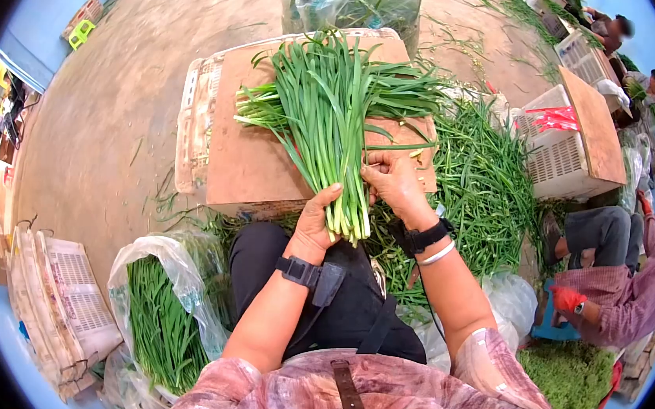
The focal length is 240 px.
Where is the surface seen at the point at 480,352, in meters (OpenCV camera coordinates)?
(0.176, 0.175, 0.198)

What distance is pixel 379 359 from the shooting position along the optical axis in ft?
0.82

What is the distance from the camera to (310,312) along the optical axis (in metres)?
0.34

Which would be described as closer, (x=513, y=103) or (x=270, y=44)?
(x=270, y=44)

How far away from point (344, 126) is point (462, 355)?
368 millimetres

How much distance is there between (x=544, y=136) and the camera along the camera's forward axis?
0.63 meters

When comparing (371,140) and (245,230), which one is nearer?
(245,230)

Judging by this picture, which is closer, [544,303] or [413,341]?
[413,341]

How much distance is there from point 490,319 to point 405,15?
0.81 meters

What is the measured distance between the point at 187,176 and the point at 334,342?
0.44 metres

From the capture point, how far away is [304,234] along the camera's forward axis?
0.36 m

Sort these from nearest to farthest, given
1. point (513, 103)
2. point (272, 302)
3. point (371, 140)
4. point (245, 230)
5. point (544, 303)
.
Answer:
point (272, 302) → point (245, 230) → point (371, 140) → point (544, 303) → point (513, 103)

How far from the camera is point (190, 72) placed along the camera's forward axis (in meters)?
0.48

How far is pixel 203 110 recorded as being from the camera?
0.47m

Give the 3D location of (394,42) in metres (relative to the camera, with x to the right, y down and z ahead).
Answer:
(0.164, -0.404, 0.488)

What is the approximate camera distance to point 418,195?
0.31 meters

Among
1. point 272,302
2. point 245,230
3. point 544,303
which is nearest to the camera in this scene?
point 272,302

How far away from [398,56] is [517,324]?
2.960ft

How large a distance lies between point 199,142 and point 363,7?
57.2 centimetres

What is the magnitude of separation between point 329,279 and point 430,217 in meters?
0.17

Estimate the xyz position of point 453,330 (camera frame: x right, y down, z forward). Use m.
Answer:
(0.179, 0.184, 0.279)

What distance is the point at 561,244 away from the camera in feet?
2.13

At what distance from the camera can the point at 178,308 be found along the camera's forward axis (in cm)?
51.4
